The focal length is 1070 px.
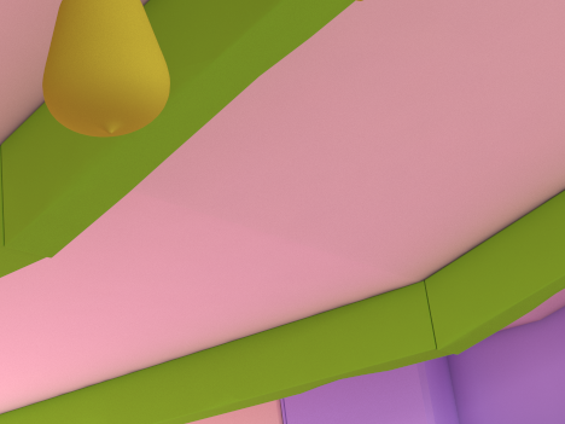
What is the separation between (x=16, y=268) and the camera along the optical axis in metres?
2.68

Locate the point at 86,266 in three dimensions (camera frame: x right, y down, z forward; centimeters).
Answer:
(-66, 18, 354)

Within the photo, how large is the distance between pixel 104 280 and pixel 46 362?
1135mm

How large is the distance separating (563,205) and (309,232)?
37.4 inches

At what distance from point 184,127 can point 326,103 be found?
2.29 feet

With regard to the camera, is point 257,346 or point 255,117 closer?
point 255,117

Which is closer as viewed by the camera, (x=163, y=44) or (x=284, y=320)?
(x=163, y=44)

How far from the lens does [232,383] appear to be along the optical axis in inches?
182

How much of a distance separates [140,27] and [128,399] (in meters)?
4.33

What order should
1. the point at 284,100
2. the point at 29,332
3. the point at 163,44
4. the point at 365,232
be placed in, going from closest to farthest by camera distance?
1. the point at 163,44
2. the point at 284,100
3. the point at 365,232
4. the point at 29,332

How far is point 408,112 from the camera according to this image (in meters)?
3.14

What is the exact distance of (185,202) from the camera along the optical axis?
3.14 meters

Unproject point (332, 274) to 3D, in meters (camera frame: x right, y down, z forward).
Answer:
(0.18, 0.23, 3.96)

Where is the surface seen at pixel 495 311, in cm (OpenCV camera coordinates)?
(76, 36, 396)

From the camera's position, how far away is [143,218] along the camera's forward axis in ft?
10.5

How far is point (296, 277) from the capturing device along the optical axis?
12.9 feet

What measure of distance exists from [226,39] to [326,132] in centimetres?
93

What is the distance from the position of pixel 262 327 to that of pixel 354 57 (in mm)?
1947

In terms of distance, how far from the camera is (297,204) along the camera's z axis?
3.37 m

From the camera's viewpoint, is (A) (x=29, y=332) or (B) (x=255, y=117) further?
(A) (x=29, y=332)

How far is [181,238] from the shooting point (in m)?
3.41

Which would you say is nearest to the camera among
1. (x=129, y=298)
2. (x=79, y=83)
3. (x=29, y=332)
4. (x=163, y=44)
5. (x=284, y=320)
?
(x=79, y=83)

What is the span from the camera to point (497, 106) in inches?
129
